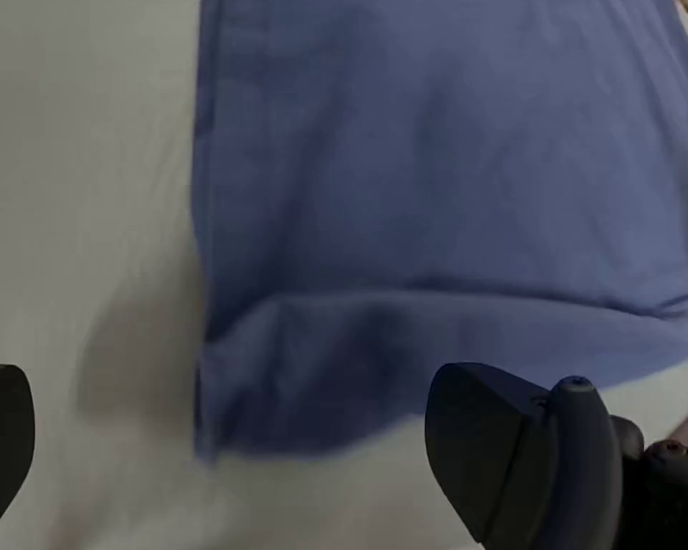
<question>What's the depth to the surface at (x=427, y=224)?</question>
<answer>about 16.6 cm</answer>
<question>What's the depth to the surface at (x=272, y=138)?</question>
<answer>about 14.4 cm</answer>
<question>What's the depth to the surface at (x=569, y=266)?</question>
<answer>about 19.9 cm</answer>
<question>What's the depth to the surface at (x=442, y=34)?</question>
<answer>about 18.4 cm</answer>
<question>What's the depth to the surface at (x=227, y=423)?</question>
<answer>about 13.2 cm</answer>
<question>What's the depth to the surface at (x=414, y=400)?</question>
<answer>about 16.0 cm</answer>
